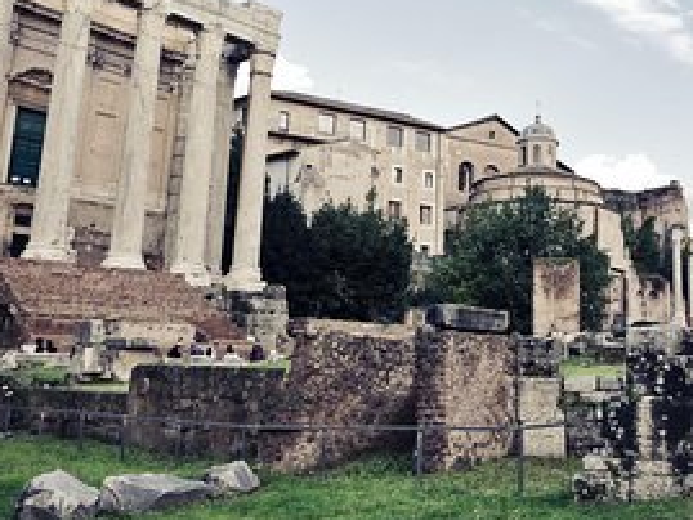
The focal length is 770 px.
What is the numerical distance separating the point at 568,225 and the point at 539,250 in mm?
1778

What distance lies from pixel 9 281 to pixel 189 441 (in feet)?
48.1

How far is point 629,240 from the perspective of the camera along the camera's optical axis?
184 ft

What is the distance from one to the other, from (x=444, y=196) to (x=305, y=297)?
88.2 ft

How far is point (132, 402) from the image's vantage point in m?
13.2

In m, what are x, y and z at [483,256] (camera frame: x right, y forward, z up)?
(5.41, 29.96, 0.13)

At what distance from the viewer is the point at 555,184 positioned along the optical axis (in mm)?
50822

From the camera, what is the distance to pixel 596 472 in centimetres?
682

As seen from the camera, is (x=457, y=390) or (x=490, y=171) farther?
(x=490, y=171)

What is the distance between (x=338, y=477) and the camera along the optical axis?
9.61 m

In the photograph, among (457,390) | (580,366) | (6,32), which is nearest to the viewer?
(457,390)

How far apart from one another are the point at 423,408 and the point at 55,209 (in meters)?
23.4

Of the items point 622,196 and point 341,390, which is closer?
point 341,390

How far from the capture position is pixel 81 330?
64.2 ft

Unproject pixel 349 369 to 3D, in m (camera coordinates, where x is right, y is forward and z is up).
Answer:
(0.12, 10.34, -1.38)

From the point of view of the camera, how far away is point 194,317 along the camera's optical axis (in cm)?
2676

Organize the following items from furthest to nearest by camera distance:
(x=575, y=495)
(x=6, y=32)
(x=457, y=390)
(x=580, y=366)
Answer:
1. (x=6, y=32)
2. (x=580, y=366)
3. (x=457, y=390)
4. (x=575, y=495)

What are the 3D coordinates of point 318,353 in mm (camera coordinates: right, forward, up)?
(-263, 10153, -1145)

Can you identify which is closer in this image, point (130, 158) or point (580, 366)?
point (580, 366)

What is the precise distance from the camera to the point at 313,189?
52.4 meters

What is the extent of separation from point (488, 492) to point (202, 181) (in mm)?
27312

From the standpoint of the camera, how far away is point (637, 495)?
657 cm

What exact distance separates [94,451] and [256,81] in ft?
80.5
